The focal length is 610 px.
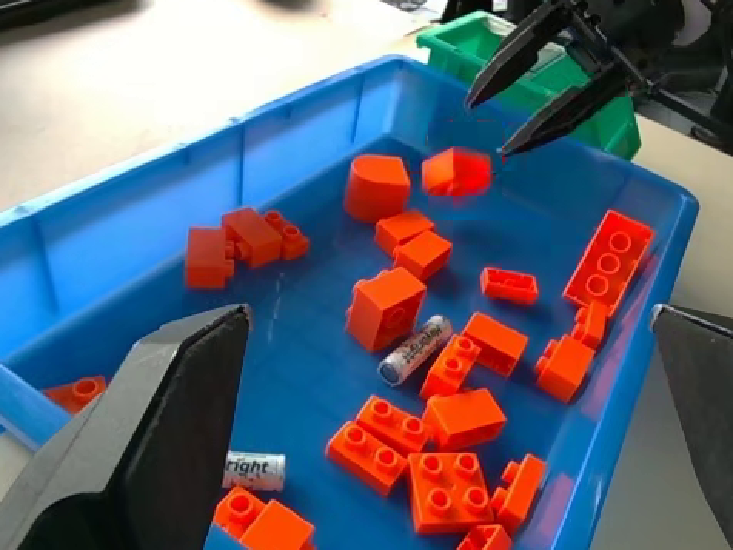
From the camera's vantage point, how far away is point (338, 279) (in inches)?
12.46

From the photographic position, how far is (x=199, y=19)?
1.806ft

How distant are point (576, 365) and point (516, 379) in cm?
2.9

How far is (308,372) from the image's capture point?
268 millimetres

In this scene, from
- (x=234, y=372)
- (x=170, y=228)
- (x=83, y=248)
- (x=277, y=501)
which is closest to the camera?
(x=234, y=372)

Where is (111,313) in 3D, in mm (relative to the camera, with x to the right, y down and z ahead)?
(-110, 17, 267)

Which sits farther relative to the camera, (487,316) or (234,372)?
(487,316)

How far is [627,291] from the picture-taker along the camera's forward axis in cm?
34.2

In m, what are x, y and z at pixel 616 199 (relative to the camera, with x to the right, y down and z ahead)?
(0.162, -0.049, 0.385)

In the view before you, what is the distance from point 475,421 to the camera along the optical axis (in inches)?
9.68

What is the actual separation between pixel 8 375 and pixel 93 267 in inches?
3.48

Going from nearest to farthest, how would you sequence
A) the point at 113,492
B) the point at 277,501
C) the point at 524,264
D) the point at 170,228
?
the point at 113,492, the point at 277,501, the point at 170,228, the point at 524,264

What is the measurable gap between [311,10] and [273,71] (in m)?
0.179

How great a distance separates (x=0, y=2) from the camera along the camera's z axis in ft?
1.460

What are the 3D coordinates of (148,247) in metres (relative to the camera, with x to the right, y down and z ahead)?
(-0.098, -0.012, 0.279)

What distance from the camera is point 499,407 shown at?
27.3 cm

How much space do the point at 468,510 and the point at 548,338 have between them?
12.5 cm

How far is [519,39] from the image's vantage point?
35.2 centimetres

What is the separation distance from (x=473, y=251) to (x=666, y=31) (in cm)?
15.6

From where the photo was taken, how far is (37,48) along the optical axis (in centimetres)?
44.8

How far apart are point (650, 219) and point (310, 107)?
223mm

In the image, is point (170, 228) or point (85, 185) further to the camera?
point (170, 228)

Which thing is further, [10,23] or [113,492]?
[10,23]
